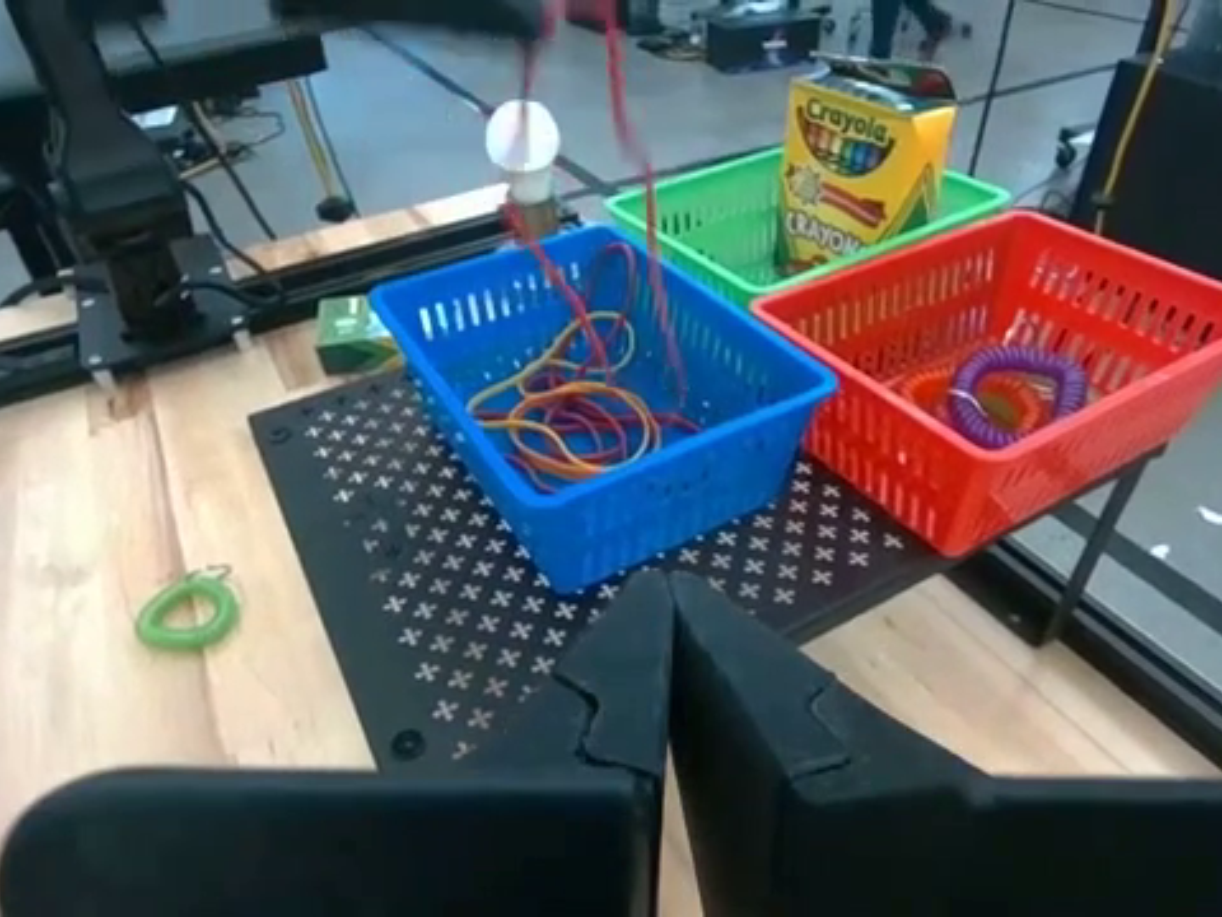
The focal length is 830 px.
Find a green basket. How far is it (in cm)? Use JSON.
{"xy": [716, 202], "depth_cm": 41.1}
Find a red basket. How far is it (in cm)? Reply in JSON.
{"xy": [1009, 281], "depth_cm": 36.1}
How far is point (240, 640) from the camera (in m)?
0.439
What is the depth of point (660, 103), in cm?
386.5
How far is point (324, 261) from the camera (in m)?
0.750
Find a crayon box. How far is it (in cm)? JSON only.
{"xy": [869, 105], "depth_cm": 34.4}
